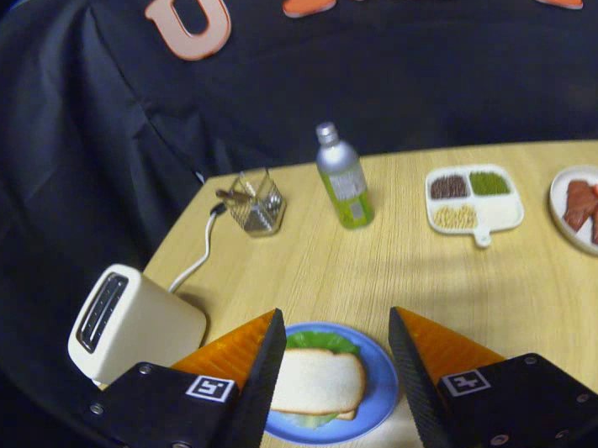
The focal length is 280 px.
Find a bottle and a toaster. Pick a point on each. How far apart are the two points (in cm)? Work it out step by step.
Bottle: pixel (344, 176), depth ~ 38.8 cm
Toaster: pixel (132, 324), depth ~ 24.3 cm
Difference across the image ~ 34.3 cm
Depth difference = 38.8 - 24.3 = 14.5 cm
Straight-line distance = sqrt(difference across the image**2 + depth difference**2) = sqrt(34.3**2 + 14.5**2) = 37.2 cm
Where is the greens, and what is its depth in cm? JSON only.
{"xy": [320, 340], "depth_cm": 30.6}
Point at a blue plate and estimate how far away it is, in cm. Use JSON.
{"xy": [381, 392], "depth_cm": 23.3}
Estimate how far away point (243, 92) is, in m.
0.65
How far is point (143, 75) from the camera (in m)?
0.67
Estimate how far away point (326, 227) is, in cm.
50.3
